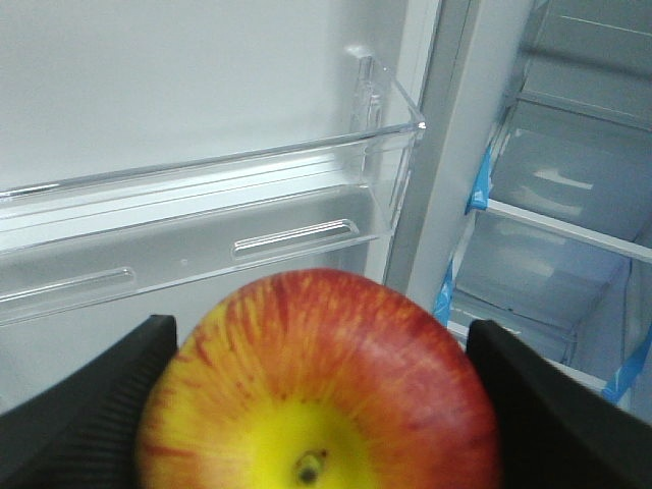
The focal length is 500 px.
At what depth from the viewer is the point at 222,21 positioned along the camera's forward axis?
0.287 meters

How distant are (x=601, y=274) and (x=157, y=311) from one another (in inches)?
39.26

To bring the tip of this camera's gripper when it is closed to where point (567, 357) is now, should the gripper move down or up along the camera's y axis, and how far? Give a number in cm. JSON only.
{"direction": "down", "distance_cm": 26.7}

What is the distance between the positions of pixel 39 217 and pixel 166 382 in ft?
0.859

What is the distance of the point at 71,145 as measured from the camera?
0.971 ft

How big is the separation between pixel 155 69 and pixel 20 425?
0.251 metres

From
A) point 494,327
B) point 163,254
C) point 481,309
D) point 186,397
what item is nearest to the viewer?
point 186,397

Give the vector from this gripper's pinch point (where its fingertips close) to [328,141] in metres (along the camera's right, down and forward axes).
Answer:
(0.002, -0.074, 0.139)

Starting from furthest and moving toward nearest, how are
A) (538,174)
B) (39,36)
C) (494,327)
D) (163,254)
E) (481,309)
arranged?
1. (481,309)
2. (538,174)
3. (163,254)
4. (39,36)
5. (494,327)

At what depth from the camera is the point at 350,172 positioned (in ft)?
1.235

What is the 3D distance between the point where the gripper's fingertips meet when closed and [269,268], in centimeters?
21.7

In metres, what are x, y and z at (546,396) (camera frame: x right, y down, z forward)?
(0.037, 0.028, 0.084)

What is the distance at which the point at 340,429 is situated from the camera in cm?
8.7

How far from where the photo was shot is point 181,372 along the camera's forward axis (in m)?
0.093

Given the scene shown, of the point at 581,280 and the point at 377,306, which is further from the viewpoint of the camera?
the point at 581,280

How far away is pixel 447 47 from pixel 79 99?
242 mm

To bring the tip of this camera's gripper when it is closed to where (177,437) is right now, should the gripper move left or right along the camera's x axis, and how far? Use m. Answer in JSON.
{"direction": "left", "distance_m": 0.025}

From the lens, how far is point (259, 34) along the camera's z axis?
30.0 cm

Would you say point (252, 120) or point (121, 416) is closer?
point (121, 416)

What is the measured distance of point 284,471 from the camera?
84 millimetres

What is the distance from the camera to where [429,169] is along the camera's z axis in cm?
45.2

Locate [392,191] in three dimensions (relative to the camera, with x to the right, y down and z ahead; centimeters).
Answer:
(4.8, -2.5, 35.3)

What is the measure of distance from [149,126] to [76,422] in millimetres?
260

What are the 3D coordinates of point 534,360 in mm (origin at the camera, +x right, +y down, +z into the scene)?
(40, 26, 98)

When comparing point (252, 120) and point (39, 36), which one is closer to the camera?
point (39, 36)

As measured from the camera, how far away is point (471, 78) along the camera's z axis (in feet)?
1.447
